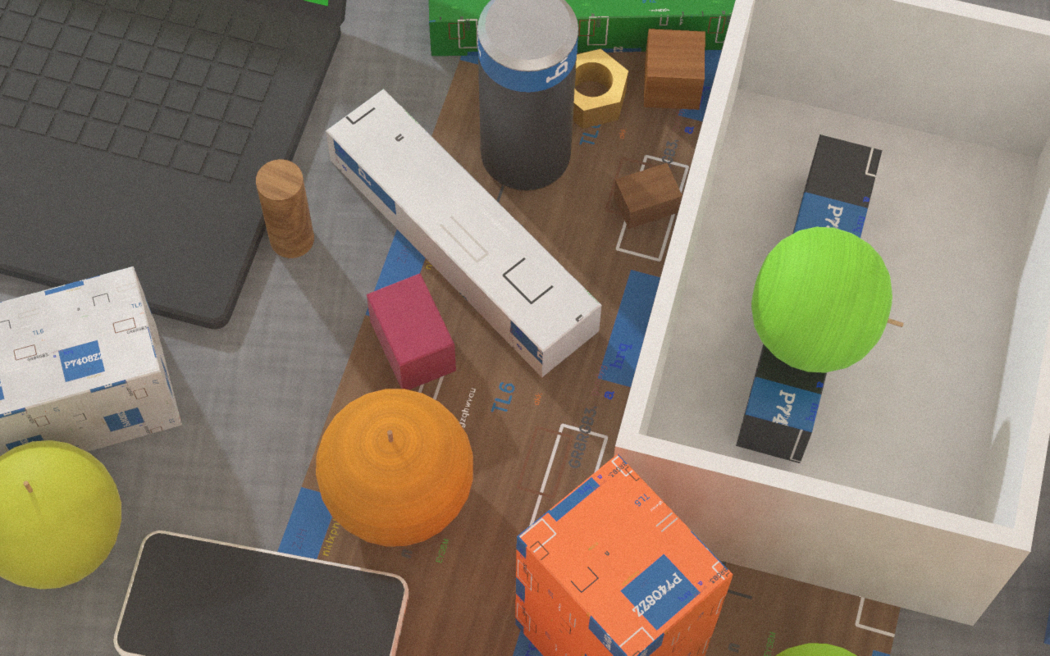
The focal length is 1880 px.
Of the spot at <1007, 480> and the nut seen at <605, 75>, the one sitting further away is the nut seen at <605, 75>.
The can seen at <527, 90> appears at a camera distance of 39 inches.
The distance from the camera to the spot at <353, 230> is 43 inches.
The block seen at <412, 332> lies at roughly 40 inches from the camera.
